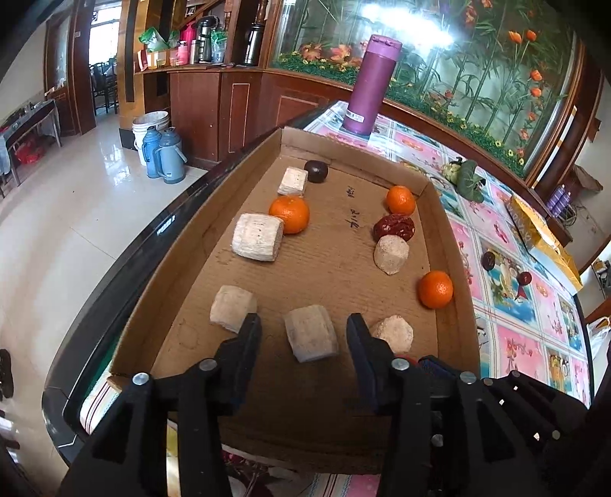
depth to the surface at (x=328, y=265): 182 mm
the cardboard tray at (x=336, y=263) depth: 185 mm
3D dist the cardboard tray at (x=336, y=263) to the surface at (x=173, y=312): 125 mm
